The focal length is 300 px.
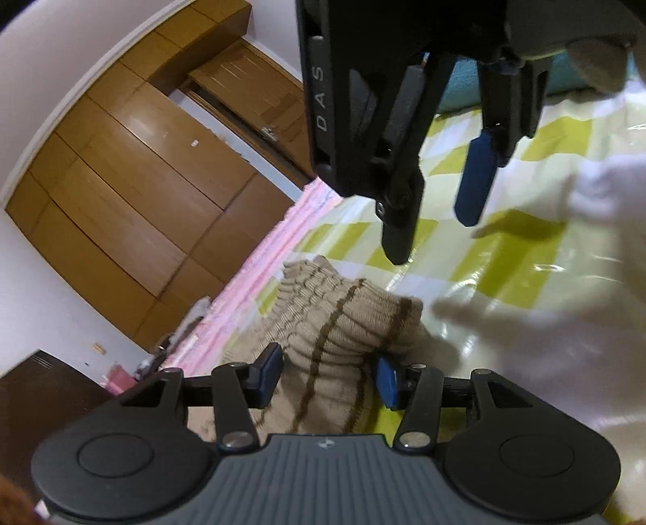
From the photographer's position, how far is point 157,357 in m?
1.37

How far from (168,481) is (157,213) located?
236.2 cm

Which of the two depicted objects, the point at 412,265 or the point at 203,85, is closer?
the point at 412,265

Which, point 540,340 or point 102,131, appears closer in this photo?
point 540,340

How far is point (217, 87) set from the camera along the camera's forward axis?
2312 mm

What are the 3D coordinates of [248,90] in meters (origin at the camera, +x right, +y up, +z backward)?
(-0.745, 1.830, -2.427)

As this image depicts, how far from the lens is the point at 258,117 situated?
246.6cm

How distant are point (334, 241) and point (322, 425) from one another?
0.27 metres

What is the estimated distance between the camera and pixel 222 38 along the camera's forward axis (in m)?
2.16

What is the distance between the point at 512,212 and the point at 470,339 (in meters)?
0.09

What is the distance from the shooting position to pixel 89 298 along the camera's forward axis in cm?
185.6

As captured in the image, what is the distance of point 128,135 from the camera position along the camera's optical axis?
71.31 inches

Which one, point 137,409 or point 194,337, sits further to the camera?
point 194,337

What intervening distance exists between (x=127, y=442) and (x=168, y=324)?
7.830ft

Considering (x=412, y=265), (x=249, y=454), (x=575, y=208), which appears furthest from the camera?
(x=412, y=265)

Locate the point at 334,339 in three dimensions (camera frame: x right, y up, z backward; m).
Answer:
(0.004, -0.028, -0.142)

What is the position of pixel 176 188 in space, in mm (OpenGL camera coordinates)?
(-1129, 692, -2008)

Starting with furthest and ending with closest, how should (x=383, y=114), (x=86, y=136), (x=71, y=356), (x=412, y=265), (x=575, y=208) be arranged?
1. (x=86, y=136)
2. (x=71, y=356)
3. (x=412, y=265)
4. (x=575, y=208)
5. (x=383, y=114)

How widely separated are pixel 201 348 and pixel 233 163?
1.79 metres

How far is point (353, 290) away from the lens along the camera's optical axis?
0.506ft

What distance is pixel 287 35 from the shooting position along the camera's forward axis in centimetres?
218.3

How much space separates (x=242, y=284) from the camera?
0.86 meters

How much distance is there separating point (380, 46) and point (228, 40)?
3.44 meters
